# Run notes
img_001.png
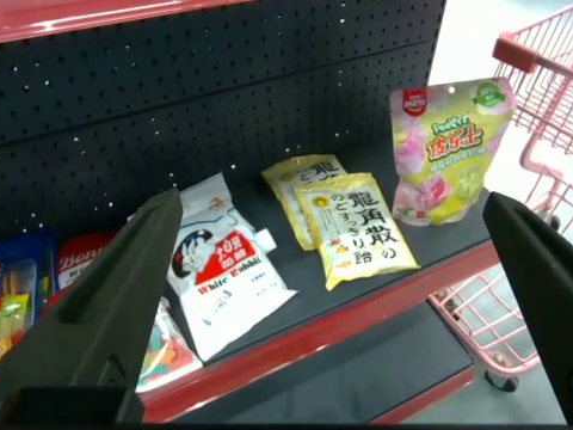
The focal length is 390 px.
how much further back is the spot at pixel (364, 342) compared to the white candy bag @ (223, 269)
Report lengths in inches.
14.9

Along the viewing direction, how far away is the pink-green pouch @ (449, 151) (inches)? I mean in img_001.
20.5

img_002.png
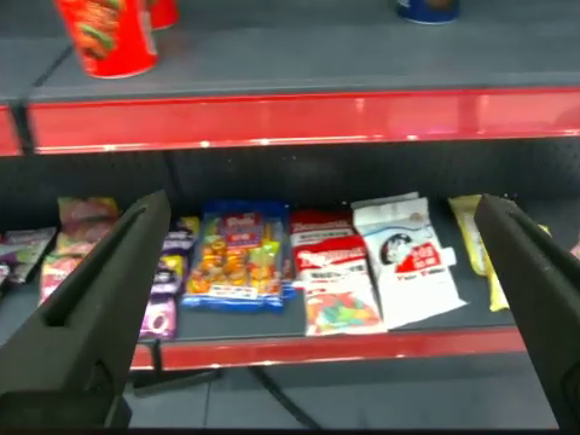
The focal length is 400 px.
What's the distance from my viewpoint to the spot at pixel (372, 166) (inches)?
29.3

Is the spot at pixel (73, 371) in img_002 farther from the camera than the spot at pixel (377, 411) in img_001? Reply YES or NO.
NO.

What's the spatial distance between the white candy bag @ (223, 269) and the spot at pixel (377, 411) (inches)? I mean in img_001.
20.3

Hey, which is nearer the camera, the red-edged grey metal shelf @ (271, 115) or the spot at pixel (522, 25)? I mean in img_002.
red-edged grey metal shelf @ (271, 115)

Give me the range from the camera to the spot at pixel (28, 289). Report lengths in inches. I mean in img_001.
19.6

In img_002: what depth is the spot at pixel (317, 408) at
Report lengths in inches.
35.9

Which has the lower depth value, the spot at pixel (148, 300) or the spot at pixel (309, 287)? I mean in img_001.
spot at pixel (148, 300)

